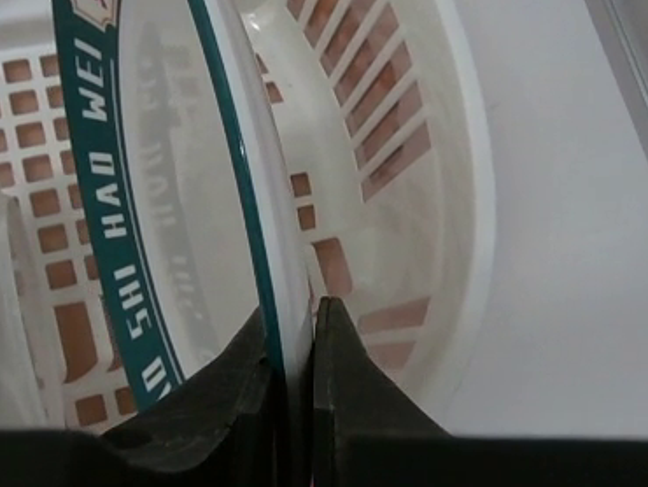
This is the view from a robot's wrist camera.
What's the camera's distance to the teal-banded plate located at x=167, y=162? 234mm
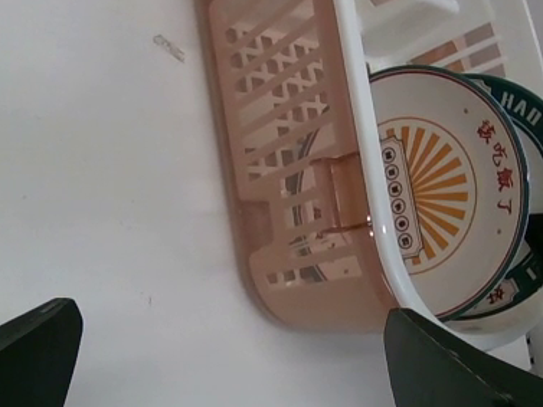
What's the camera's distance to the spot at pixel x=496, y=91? 427mm
